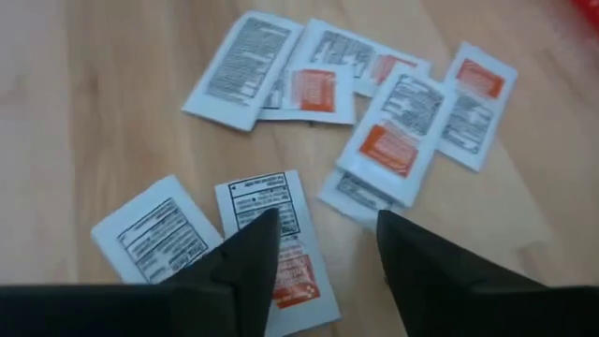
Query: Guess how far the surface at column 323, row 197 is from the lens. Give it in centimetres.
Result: 11.8cm
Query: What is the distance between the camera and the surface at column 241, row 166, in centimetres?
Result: 11.9cm
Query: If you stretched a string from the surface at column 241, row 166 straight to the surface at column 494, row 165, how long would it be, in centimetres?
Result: 10.8cm
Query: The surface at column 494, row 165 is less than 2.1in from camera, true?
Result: no
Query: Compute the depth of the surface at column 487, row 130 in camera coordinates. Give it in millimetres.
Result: 137mm
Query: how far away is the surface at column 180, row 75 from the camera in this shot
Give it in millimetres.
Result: 132mm
